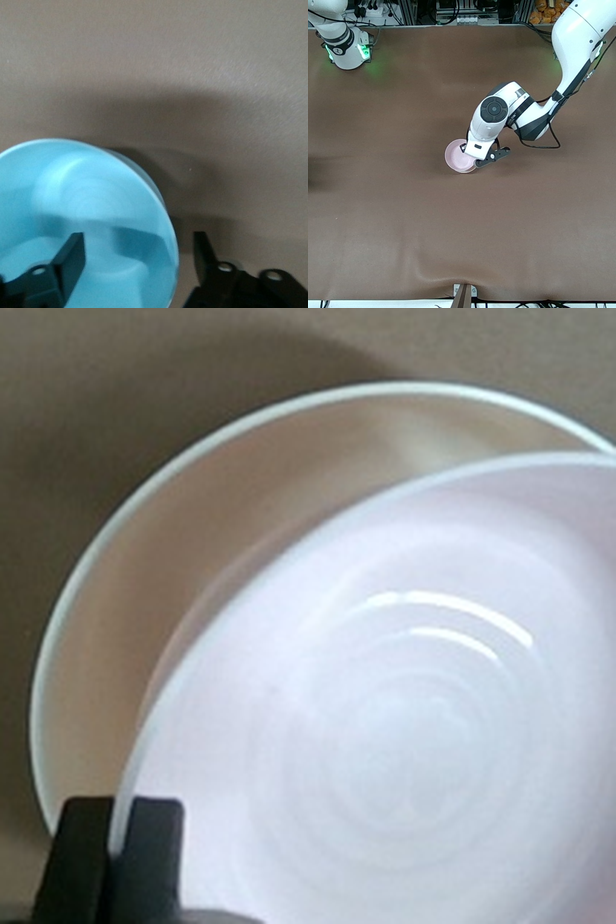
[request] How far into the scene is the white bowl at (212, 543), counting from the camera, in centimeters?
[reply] 20.4 cm
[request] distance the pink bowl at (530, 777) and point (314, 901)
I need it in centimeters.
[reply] 4.3 cm
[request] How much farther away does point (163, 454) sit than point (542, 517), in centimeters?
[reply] 2.7 cm
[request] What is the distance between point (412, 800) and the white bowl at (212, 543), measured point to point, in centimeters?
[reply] 5.7 cm
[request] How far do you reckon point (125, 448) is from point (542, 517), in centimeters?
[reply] 7.7 cm
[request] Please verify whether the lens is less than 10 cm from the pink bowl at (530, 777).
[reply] Nope
